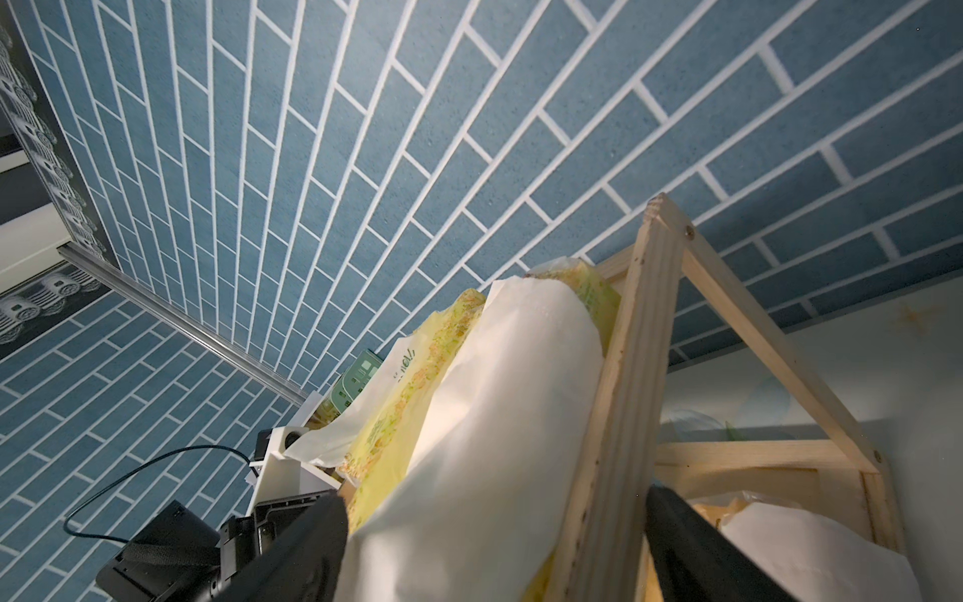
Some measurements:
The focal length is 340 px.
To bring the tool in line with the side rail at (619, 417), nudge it right.
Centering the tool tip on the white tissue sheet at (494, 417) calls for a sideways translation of 0.2 cm to the right.
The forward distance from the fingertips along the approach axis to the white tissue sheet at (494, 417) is 1.4 cm.
